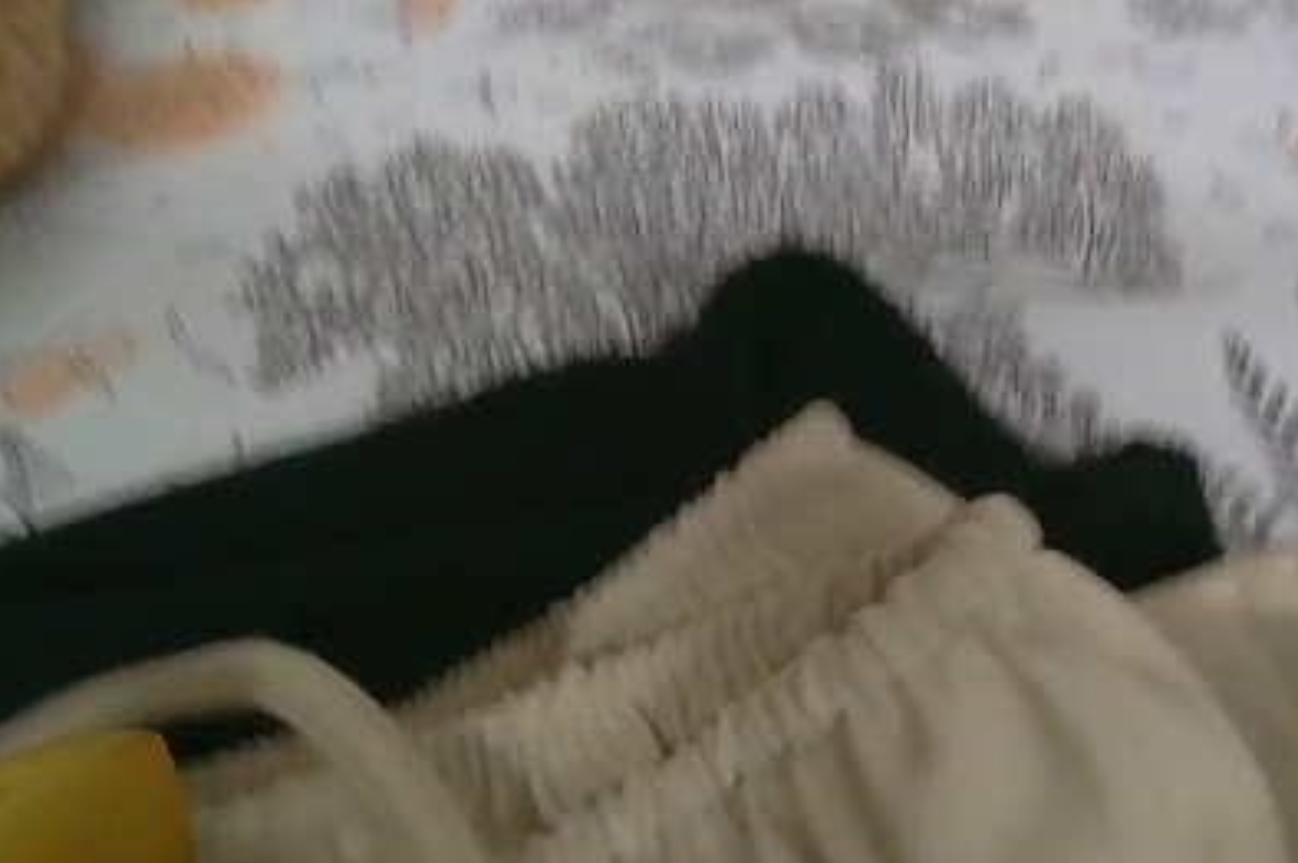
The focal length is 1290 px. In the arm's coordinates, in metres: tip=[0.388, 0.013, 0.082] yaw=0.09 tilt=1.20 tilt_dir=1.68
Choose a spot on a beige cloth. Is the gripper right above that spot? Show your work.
Beige cloth: pixel (851, 798)
Spot straight below the gripper: (824, 846)
Offset right in the image ≈ 0.002 m
Offset up in the image ≈ 0.004 m
Image right, in the arm's axes = (cos(yaw), sin(yaw)) = (cos(0.09), sin(0.09)) = (0.996, 0.090)
Image up, in the arm's axes = (-sin(yaw), cos(yaw)) = (-0.090, 0.996)
Move = offset right · image right + offset up · image up = 0.002 · (0.996, 0.090) + 0.004 · (-0.090, 0.996) = (0.002, 0.004) m
New position = tip + move = (0.388, 0.013) + (0.002, 0.004) = (0.390, 0.017) m
Length of the move = √(0.002² + 0.004²) = 0.004 m
Lined up (within 0.02 m)? 0.004 < 0.02, so yes
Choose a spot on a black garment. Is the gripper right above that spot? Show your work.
Black garment: pixel (403, 545)
Spot straight below the gripper: (824, 846)
Offset right in the image ≈ -0.054 m
Offset up in the image ≈ 0.050 m
Image right, in the arm's axes = (cos(yaw), sin(yaw)) = (cos(0.09), sin(0.09)) = (0.996, 0.090)
Image up, in the arm's axes = (-sin(yaw), cos(yaw)) = (-0.090, 0.996)
Move = offset right · image right + offset up · image up = -0.054 · (0.996, 0.090) + 0.050 · (-0.090, 0.996) = (-0.058, 0.045) m
New position = tip + move = (0.388, 0.013) + (-0.058, 0.045) = (0.330, 0.058) m
Length of the move = √((-0.058)² + 0.045²) = 0.073 m
Lined up (within 0.02 m)? 0.073 ≥ 0.02, so no
